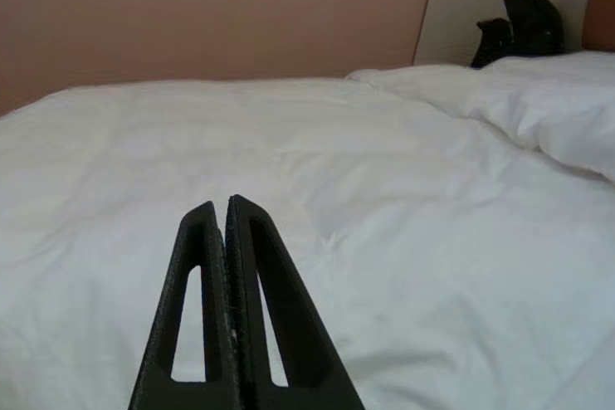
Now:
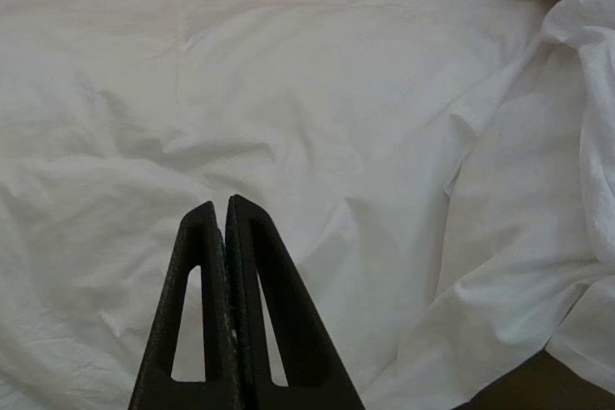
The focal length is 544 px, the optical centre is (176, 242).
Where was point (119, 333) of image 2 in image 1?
out of view
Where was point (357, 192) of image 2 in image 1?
[556, 409]
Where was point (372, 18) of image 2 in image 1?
[510, 216]
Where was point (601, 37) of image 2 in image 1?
out of view
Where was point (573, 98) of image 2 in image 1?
out of view
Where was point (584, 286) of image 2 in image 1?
out of view
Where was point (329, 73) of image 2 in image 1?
[493, 276]
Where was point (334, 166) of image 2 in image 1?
[524, 378]
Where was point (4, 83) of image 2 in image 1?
[156, 283]
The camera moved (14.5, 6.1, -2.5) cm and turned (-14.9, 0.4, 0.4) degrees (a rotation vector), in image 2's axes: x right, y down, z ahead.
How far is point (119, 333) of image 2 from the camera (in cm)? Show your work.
Match in image 1: out of view, so can't triangulate
Depth ≈ 54.1 cm
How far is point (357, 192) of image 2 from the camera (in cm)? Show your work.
Match in image 1: (556, 409)
Lens distortion: small
Without the rotation = (556, 409) rotated by (14.9, -0.4, -0.4) degrees = (535, 260)
Disparity in x = 535 − 357 = 178 px
Pixels from centre = 535 − 176 = 359 px
Depth = (focal length × move right − pixels from centre × move ahead) / disparity = (544 × 14.5 − 359 × (-2.5)) / 178 = (7888 − (-897.5)) / 178 = 8785.5 / 178 = 49.4 cm
